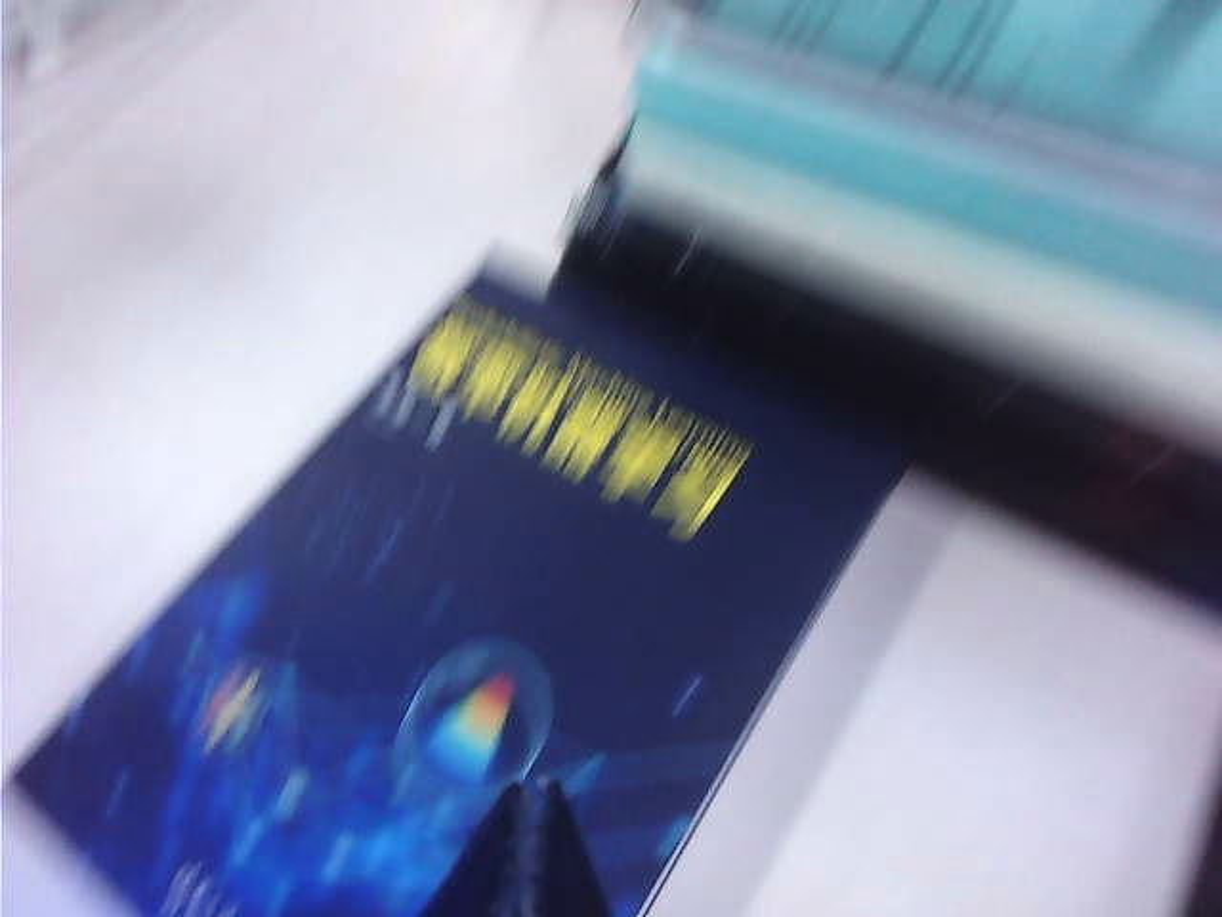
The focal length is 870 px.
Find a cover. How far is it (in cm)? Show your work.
Position in the image: (554, 562)
Edges: (295, 472), (684, 836)
Apparent size = √((684 - 295)² + (836 - 472)²) = 533 px
Real size ≈ 19.3 cm
Distance = focal length · real size / apparent size = 870 · 19.3 / 533 = 31.5 cm
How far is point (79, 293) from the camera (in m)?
0.419
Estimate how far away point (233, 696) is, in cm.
29.4
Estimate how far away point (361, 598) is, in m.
0.305
